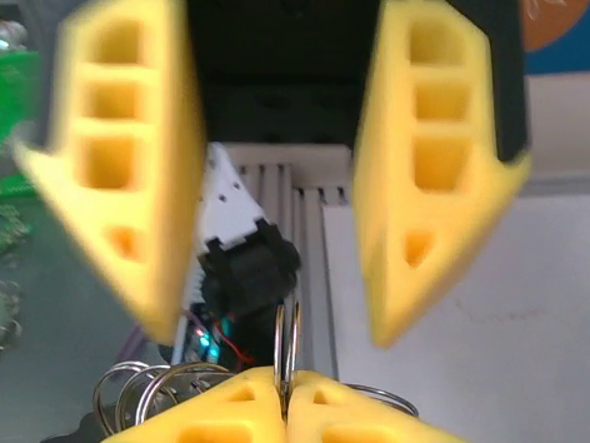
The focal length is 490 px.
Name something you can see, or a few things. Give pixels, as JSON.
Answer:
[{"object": "keyring", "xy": [285, 343]}]

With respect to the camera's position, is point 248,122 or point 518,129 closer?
point 518,129

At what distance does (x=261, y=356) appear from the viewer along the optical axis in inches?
19.31

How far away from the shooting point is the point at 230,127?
14.3cm

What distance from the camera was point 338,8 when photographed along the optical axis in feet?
0.388

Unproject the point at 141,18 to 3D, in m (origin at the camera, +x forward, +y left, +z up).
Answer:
(0.091, 0.029, 0.038)

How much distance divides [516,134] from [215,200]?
35.7 cm

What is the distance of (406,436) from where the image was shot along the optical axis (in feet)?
0.221

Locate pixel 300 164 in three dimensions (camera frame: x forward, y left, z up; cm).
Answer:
(76.6, -0.8, 8.8)

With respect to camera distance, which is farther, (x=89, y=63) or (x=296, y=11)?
(x=296, y=11)

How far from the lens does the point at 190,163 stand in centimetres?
10.6

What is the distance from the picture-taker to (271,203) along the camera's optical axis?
702 millimetres

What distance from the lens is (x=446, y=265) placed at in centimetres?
8.2

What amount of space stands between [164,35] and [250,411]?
6.7 cm

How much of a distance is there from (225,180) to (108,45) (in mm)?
340

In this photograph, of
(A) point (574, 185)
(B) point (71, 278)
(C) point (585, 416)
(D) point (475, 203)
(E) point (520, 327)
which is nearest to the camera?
(D) point (475, 203)

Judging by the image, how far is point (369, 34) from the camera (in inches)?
4.86

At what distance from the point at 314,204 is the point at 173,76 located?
620 mm
